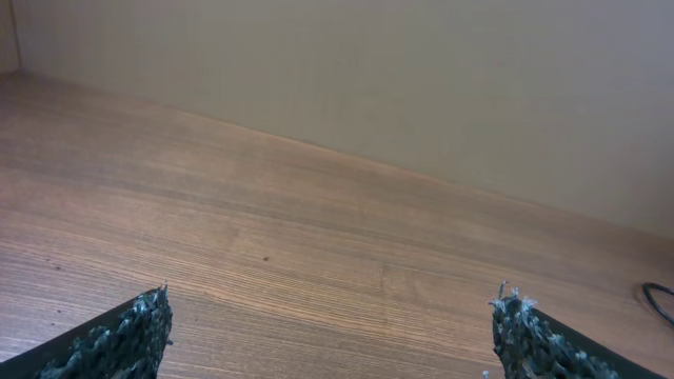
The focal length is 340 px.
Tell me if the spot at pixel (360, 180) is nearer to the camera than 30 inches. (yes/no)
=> yes
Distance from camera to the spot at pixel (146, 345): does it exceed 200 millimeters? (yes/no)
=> no
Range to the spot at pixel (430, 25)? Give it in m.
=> 0.525 meters
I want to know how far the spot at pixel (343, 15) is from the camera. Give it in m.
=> 0.523 meters
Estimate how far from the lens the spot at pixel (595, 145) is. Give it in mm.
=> 606 millimeters
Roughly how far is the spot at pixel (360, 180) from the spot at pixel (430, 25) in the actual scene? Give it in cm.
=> 26.2 centimeters
